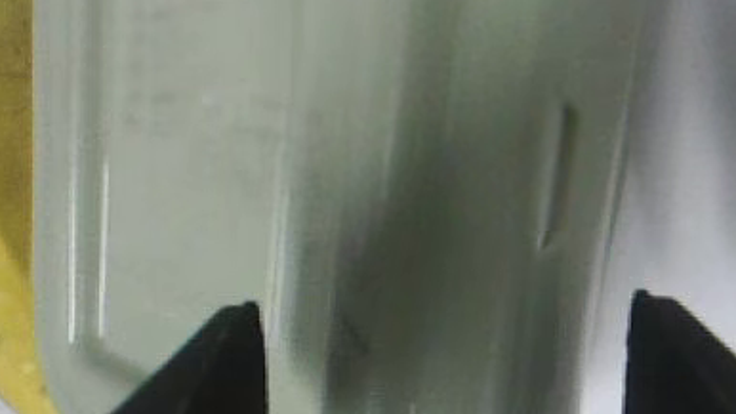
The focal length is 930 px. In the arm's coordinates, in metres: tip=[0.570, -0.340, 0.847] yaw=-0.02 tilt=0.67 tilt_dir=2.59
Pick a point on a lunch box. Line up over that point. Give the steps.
Lunch box: at (332, 124)
Where the gripper would land: (474, 346)
Error right in the image ≈ -0.019 m
Error up in the image ≈ 0.031 m
Image right, in the arm's axes = (cos(yaw), sin(yaw)) = (cos(-0.02), sin(-0.02)) = (1.000, -0.020)
Image up, in the arm's axes = (-sin(yaw), cos(yaw)) = (0.020, 1.000)
Move = error right × image right + error up × image up = -0.019 × (1.000, -0.020) + 0.031 × (0.020, 1.000) = (-0.018, 0.031) m
Goal = tip + move = (0.570, -0.340) + (-0.018, 0.031) = (0.552, -0.309) m
Distance to move = √((-0.018)² + 0.031²) = 0.036 m
Lined up already (within 0.02 m)? 0.036 ≥ 0.02, so no
